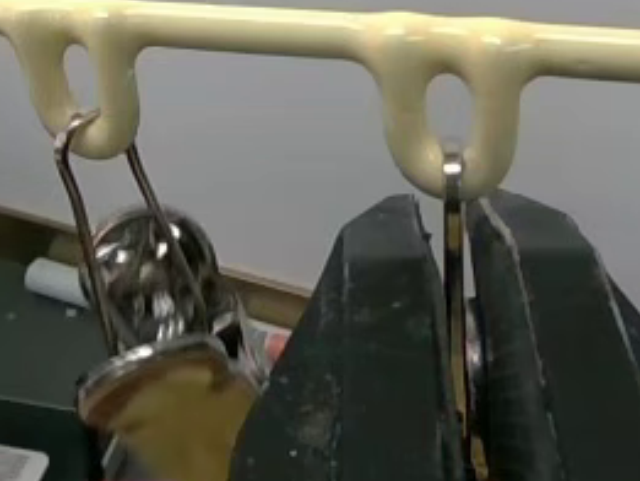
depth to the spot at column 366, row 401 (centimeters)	7
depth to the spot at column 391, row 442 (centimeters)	7
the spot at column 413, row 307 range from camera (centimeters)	8
